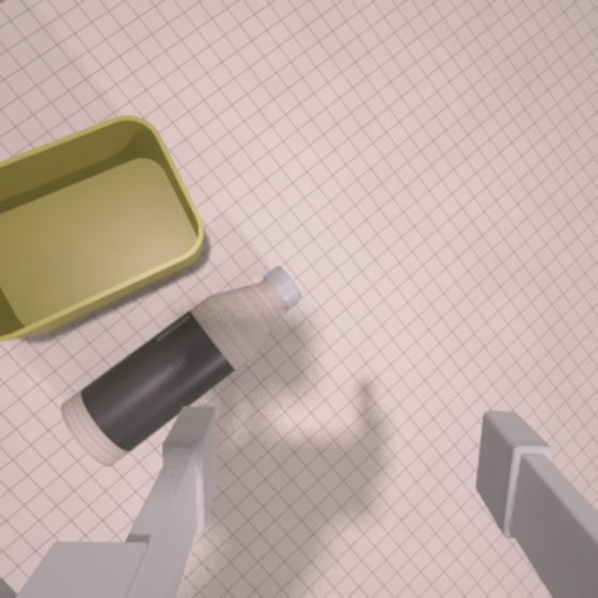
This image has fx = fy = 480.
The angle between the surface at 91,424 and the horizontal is 13°.
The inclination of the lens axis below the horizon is 78°.
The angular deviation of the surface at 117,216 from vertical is 90°.
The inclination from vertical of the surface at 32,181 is 0°.
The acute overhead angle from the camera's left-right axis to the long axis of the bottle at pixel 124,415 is 37°.
